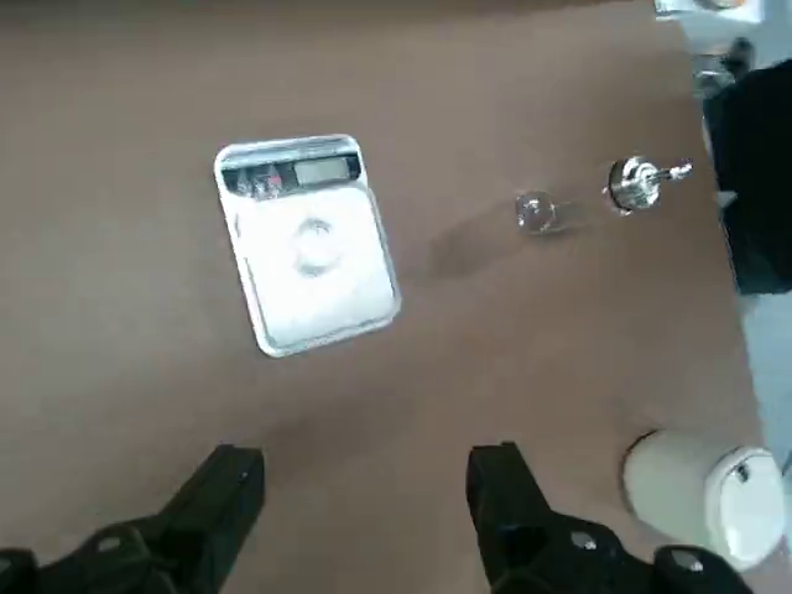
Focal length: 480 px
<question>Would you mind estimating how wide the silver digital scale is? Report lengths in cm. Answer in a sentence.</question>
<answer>The real-world width of the silver digital scale is close to 15.1 centimetres.</answer>
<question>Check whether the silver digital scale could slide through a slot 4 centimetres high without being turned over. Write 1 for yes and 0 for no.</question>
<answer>1</answer>
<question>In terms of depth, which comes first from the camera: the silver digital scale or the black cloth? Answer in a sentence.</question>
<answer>Of the silver digital scale and the black cloth, the camera is closer to the silver digital scale.</answer>
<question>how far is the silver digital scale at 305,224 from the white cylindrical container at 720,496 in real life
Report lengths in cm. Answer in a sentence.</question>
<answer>The estimated distance from the silver digital scale at 305,224 to the white cylindrical container at 720,496 is 55.5 centimetres.</answer>
